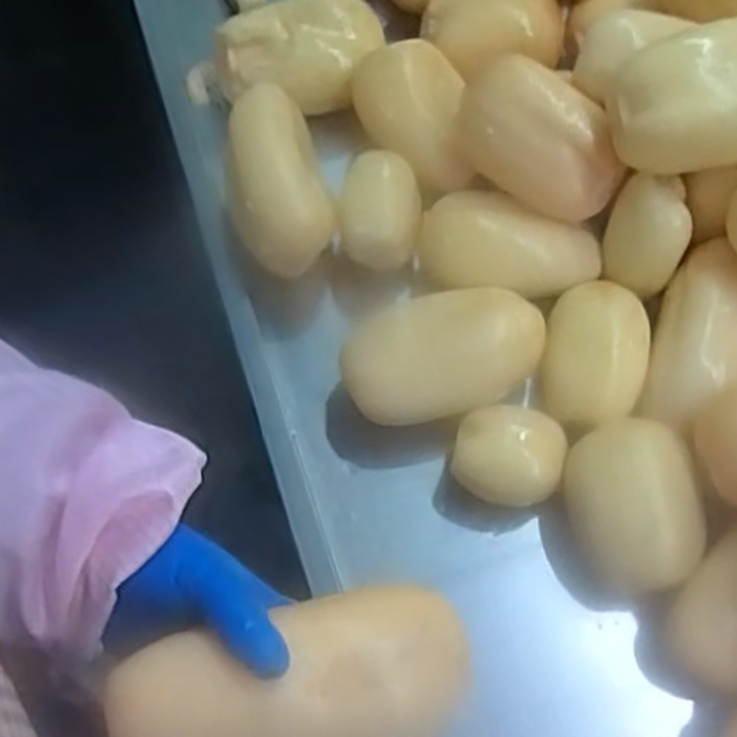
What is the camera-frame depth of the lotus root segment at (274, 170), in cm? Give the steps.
Edge pixels: (244, 92), (307, 274)
Actual span parallel to the image plane: about 14.0 cm
Apparent span = sqrt((307 - 244)^2 + (274 - 92)^2) = 193 px
Focal length: about 840 px
Distance = focal length * actual span / apparent span = 840 * 14.0 / 193 = 60.9 cm
